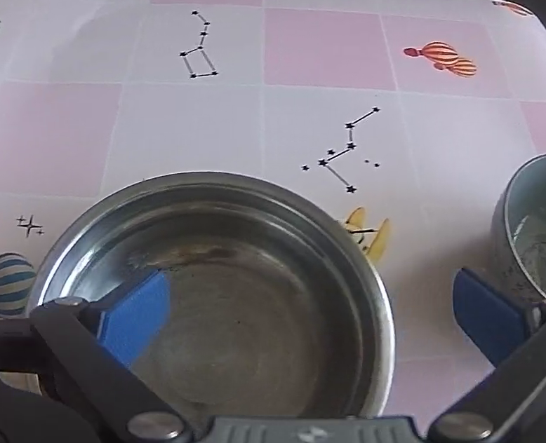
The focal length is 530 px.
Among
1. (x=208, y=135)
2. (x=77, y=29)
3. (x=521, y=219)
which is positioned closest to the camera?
(x=521, y=219)

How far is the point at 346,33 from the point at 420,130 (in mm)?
112

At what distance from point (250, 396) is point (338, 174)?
0.504ft

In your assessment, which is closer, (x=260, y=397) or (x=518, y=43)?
(x=260, y=397)

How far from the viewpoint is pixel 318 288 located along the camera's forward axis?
0.273 m

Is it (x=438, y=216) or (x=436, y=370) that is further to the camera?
(x=438, y=216)

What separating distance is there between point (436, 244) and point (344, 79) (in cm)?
14.8

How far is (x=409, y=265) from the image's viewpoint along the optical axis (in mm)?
307

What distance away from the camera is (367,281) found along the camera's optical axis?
0.812ft

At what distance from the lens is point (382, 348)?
0.760ft

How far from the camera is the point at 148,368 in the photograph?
0.262m

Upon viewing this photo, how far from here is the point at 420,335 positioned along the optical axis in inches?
11.23

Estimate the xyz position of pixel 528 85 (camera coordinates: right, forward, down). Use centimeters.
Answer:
(21.6, 39.5, -11.1)

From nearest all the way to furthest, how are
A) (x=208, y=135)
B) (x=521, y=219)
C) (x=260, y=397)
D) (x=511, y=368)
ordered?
(x=511, y=368)
(x=260, y=397)
(x=521, y=219)
(x=208, y=135)

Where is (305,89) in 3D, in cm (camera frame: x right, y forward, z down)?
(2.3, 37.4, -9.6)

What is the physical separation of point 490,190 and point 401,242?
8.1 cm

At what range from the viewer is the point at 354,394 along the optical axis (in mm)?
227

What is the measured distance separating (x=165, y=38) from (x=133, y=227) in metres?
0.196

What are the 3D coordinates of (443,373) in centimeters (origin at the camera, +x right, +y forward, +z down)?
(9.3, 27.4, 8.7)

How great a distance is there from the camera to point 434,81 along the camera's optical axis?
38.8 cm

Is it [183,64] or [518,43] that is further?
[518,43]

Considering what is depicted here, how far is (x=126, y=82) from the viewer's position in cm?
36.6

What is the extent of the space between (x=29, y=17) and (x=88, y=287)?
27.2cm
